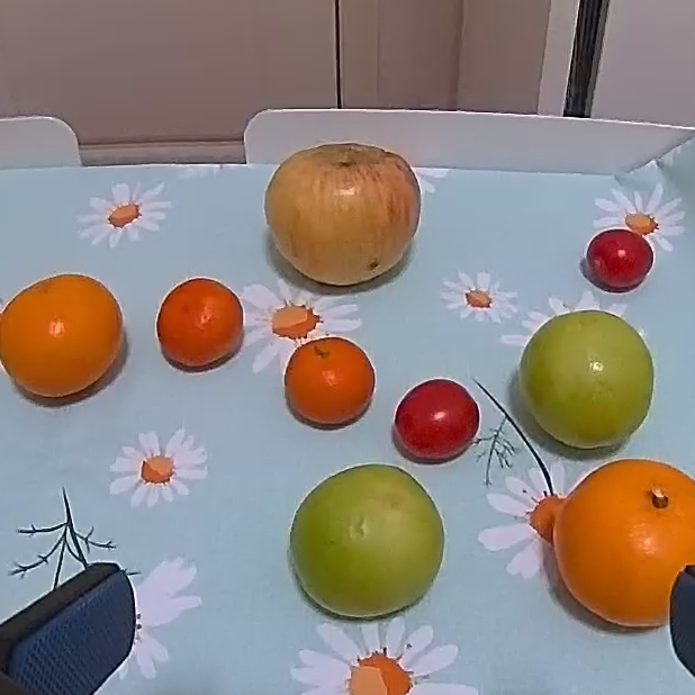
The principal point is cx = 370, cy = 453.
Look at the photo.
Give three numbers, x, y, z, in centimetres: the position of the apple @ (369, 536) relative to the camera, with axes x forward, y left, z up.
(27.1, 0.8, -5.4)
